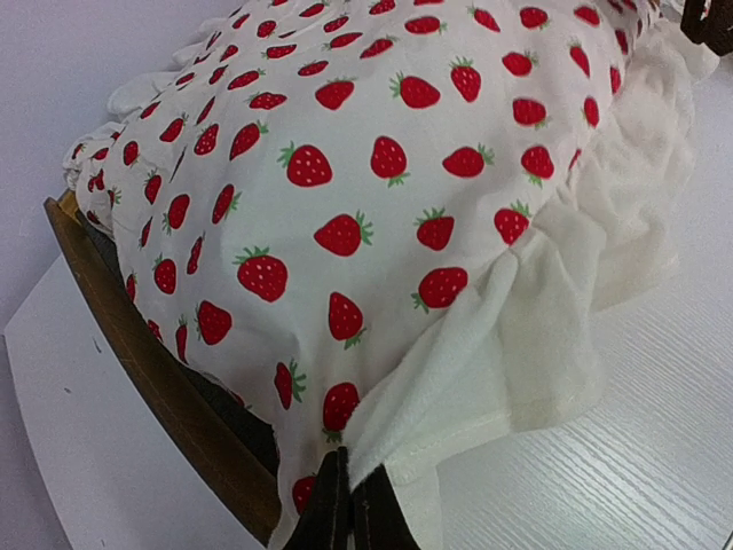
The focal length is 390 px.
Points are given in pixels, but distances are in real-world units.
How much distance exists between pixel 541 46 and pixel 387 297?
15.1 cm

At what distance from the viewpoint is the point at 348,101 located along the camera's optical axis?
0.150 m

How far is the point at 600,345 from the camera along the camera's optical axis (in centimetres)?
23.3

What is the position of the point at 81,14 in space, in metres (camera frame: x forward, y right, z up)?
(0.297, -0.306, 0.284)

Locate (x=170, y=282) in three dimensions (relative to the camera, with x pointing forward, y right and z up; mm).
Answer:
(159, -81, -6)

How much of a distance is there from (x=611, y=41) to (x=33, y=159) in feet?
1.841

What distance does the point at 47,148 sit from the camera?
13.88 inches

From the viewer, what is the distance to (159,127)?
0.648ft

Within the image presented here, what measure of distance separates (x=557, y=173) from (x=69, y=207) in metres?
0.378

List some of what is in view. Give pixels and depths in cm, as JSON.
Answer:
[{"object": "wooden rail", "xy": [143, 361], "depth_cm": 19.4}]

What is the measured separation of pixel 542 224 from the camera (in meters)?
0.162

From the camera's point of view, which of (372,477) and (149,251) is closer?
(372,477)

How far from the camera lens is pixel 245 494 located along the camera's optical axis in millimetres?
148

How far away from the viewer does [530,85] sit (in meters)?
0.162

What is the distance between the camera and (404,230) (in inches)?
5.77

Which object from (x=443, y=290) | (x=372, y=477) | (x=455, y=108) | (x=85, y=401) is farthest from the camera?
(x=85, y=401)

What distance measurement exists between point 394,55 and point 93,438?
39.4 centimetres
